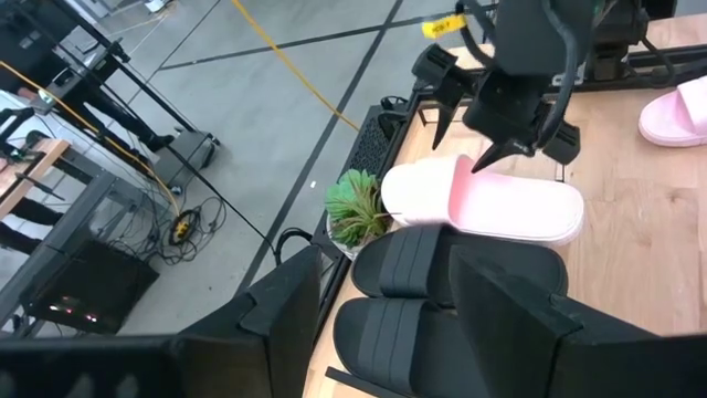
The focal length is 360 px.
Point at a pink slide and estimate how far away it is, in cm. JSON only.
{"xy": [494, 205], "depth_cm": 42.3}
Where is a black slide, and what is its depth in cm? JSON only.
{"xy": [401, 265], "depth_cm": 40.4}
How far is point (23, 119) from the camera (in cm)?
218.4
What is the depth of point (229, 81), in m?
3.54
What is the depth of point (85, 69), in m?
2.09
